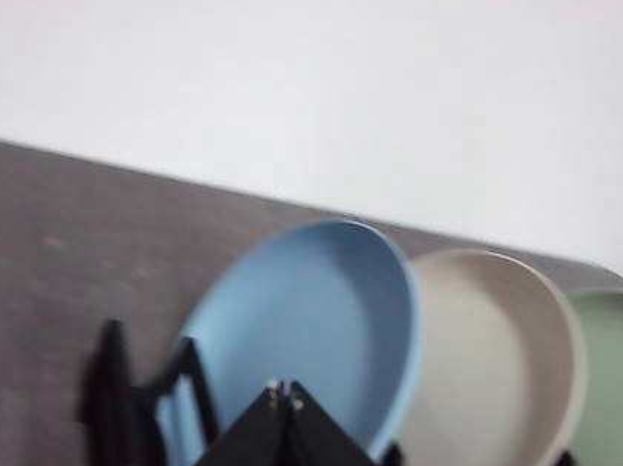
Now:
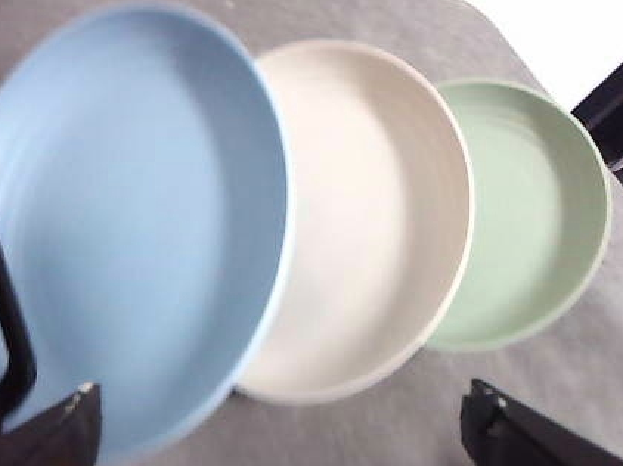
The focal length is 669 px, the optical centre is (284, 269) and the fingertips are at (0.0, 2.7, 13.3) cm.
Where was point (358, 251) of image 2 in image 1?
[484, 414]
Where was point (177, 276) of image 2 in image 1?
[331, 402]
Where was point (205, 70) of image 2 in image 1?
[361, 261]
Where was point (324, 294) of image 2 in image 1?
[454, 448]
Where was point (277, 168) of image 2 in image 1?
[406, 315]
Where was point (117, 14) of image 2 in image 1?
[299, 228]
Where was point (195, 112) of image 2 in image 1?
[351, 290]
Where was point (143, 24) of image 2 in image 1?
[318, 233]
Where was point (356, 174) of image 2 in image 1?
[485, 351]
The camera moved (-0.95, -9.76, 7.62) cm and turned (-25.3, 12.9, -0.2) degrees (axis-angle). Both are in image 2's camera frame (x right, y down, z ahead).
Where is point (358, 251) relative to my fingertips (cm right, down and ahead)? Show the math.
In image 1: (484, 414)
Lens distortion: small
Without the rotation = (484, 414) rotated by (25.3, -12.9, 0.2) degrees = (326, 113)
Parallax in y = 113 - 251 = -138 px
Pixels from centre = 113 - 269 = -156 px
Depth = (focal length · move down - pixels from centre · move ahead) / parallax = (669 · (-9.76) - (-156) · 7.62) / (-138) = (-6529.44 - (-1188.72)) / (-138) = -5340.72 / (-138) = 38.7 cm
Right of the camera = (x - centre x) · depth / focal length = (358 - 284) · 38.7 / 669 = 4.3 cm
Down from the camera = (y - centre y) · depth / focal length = (251 - 269) · 38.7 / 669 = -1.0 cm
Offset = (right, down, depth) - fingertips = (4.3, -1.0, 38.7) - (0.0, 2.7, 13.3) = (4.3, -3.7, 25.4) cm
Between the fingers? no
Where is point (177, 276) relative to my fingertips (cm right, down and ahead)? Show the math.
In image 1: (331, 402)
Lens distortion: small
Without the rotation = (331, 402) rotated by (25.3, -12.9, 0.2) degrees = (177, 100)
Parallax in y = 100 - 276 = -176 px
Pixels from centre = 100 - 269 = -169 px
Depth = (focal length · move down - pixels from centre · move ahead) / parallax = (669 · (-9.76) - (-169) · 7.62) / (-176) = (-6529.44 - (-1287.78)) / (-176) = -5241.66 / (-176) = 29.8 cm
Right of the camera = (x - centre x) · depth / focal length = (177 - 284) · 29.8 / 669 = -4.8 cm
Down from the camera = (y - centre y) · depth / focal length = (276 - 269) · 29.8 / 669 = 0.3 cm
Offset = (right, down, depth) - fingertips = (-4.8, 0.3, 29.8) - (0.0, 2.7, 13.3) = (-4.8, -2.4, 16.5) cm
Between the fingers? no
